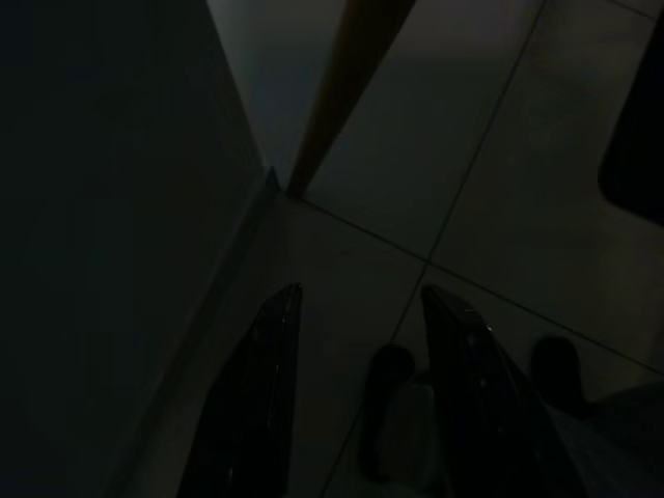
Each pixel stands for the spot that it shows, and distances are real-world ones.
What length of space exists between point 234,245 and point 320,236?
140 millimetres

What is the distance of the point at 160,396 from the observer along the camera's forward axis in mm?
612

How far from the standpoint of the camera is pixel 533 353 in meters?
0.659

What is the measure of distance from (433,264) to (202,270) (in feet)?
1.174

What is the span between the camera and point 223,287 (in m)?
0.659

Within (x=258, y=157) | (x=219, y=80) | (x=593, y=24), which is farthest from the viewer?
(x=593, y=24)

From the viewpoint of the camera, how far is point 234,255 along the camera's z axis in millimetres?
649

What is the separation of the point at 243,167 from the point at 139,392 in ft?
1.046

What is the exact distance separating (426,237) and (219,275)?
337mm

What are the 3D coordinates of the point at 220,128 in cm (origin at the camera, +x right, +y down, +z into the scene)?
(-11.6, -12.4, 43.5)

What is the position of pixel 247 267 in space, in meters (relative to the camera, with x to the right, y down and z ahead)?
(-0.137, 0.032, 0.679)

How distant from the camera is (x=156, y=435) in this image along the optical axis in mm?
626

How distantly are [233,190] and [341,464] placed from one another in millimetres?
429

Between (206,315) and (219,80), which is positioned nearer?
(219,80)

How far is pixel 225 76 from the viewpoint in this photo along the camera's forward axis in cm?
39.1

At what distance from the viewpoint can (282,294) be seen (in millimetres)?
103

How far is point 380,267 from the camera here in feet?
2.238

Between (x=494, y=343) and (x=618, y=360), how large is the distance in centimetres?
73.5

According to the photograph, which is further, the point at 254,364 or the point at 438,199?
the point at 438,199

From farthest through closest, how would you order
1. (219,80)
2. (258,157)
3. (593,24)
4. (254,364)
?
(593,24), (258,157), (219,80), (254,364)

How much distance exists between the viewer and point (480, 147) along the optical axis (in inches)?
28.81

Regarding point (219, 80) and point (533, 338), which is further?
point (533, 338)

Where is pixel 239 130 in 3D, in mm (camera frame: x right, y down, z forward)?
(-107, -135, 482)
